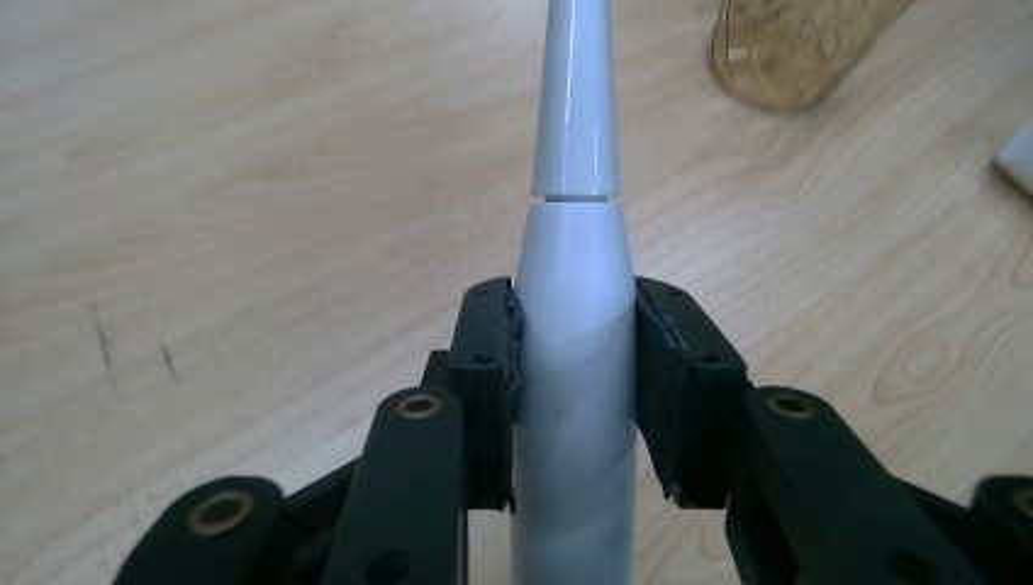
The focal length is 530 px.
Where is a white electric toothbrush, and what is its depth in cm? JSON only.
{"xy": [576, 276], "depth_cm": 9.2}
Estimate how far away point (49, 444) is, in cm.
20.0
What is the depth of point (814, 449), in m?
0.06
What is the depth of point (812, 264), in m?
0.25
